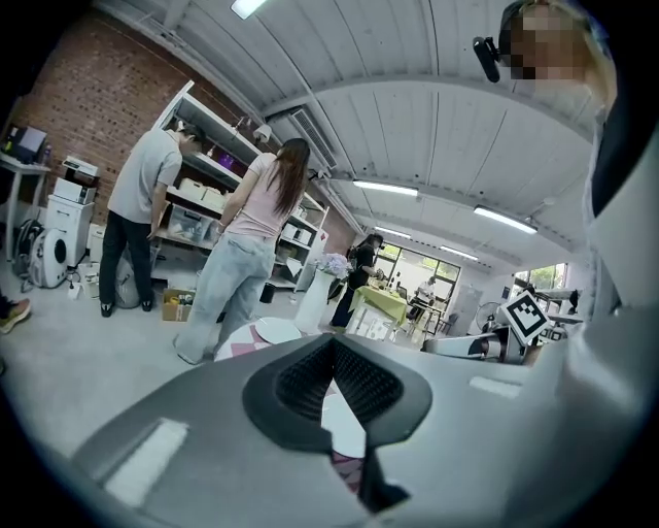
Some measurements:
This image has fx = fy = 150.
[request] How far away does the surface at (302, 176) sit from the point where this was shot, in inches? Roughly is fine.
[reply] 31 inches
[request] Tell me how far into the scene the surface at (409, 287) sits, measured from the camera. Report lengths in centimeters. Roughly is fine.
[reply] 495 centimeters
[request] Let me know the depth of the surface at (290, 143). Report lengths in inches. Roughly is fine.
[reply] 30 inches
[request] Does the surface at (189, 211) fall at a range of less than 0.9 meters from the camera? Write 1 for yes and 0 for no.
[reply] 0
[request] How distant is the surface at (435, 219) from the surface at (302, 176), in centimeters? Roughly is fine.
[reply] 392 centimeters
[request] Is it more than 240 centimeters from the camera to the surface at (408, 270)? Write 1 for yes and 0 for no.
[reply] 1
